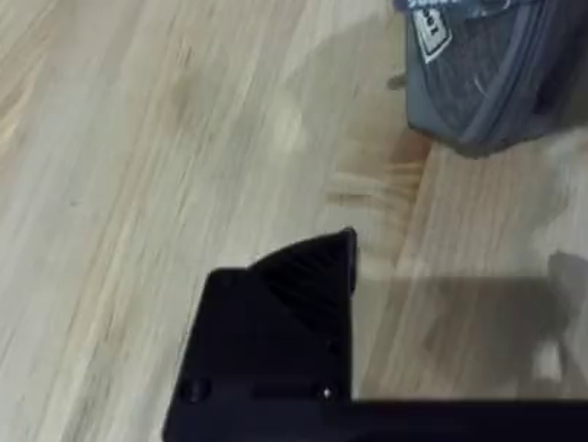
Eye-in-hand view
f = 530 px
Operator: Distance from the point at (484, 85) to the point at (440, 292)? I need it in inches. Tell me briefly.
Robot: approx 4 inches
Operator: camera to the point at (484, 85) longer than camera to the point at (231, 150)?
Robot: no
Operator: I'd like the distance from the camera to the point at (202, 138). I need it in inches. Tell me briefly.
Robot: It's about 12 inches away.
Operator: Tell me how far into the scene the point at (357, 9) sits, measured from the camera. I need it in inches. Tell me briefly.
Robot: The camera is 12 inches from the point at (357, 9).
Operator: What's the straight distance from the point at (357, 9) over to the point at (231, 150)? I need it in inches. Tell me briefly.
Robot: 4 inches or so.
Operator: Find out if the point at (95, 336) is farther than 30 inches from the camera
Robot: no
